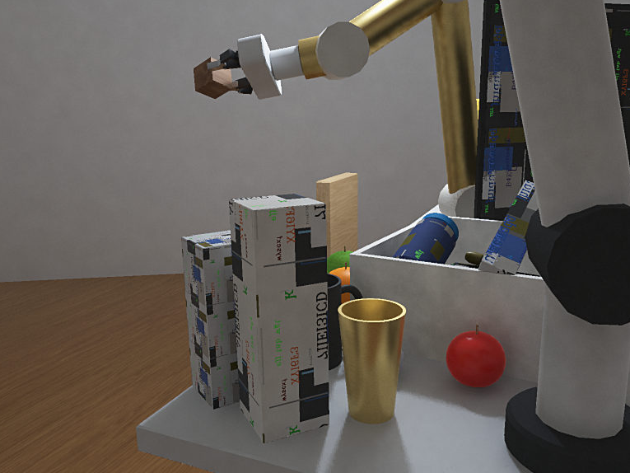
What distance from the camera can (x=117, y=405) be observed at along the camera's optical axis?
2349 millimetres

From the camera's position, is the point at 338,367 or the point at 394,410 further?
the point at 338,367

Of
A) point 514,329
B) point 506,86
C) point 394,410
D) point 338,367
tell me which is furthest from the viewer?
point 506,86

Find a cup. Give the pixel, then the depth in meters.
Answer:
[371,356], 0.524 meters

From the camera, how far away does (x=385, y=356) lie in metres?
0.526

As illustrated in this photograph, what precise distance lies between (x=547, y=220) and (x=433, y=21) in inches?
30.78

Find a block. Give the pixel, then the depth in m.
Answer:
(212, 80), 1.045 m

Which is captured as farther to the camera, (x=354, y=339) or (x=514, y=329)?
(x=514, y=329)

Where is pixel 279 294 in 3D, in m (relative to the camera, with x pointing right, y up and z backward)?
(-0.031, -0.052, -0.495)

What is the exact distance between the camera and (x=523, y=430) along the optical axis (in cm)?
47.2

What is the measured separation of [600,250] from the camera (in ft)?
1.339

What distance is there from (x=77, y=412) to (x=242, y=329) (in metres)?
2.087

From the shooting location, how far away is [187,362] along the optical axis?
9.004ft

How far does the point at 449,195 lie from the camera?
1.192m

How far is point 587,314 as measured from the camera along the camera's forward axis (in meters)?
0.420

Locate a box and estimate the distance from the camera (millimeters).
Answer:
(281, 312), 499 millimeters

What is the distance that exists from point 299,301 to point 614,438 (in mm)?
286

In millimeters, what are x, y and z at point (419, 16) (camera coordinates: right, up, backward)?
(200, 419, -1065)

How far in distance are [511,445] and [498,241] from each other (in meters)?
0.246

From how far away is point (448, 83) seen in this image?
1.118 metres
